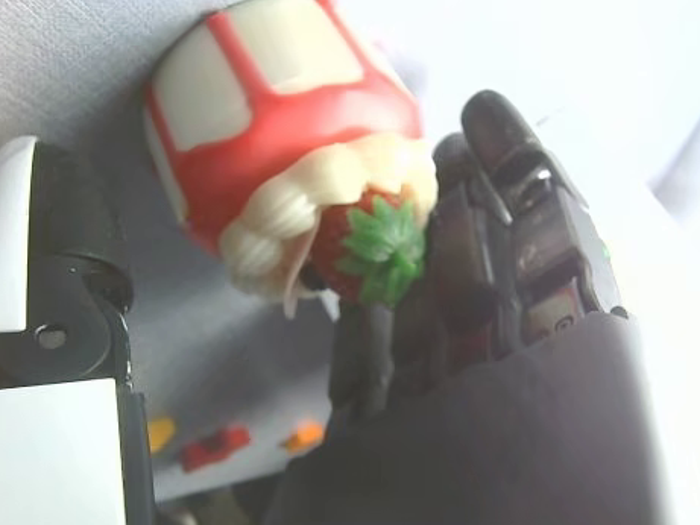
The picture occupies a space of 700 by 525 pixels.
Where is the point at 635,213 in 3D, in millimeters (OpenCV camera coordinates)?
(116, -20, 200)

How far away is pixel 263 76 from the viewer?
0.109m

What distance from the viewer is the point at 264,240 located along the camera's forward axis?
11.1 centimetres

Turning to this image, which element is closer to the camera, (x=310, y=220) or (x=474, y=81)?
(x=310, y=220)

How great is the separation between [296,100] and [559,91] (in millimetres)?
151

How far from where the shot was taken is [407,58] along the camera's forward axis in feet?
0.520

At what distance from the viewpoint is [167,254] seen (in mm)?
181

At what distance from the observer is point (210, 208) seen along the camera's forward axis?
0.368 ft

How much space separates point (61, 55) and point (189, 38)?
0.026 metres

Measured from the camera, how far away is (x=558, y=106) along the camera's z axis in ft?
0.735

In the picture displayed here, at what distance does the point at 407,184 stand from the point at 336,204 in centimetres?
1.7

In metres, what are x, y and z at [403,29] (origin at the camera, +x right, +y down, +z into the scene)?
(0.015, -0.066, 0.148)

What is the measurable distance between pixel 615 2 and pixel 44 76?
184 millimetres

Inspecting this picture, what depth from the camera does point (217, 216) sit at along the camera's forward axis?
0.371 feet

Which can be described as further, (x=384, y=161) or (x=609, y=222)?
(x=609, y=222)

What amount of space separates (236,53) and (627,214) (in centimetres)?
16.5

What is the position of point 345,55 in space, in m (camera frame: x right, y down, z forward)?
(-0.001, -0.046, 0.116)

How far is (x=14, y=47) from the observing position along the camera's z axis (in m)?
0.105

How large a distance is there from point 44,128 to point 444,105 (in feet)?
0.408

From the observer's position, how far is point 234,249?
0.114 metres

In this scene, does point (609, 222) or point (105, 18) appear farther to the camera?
point (609, 222)
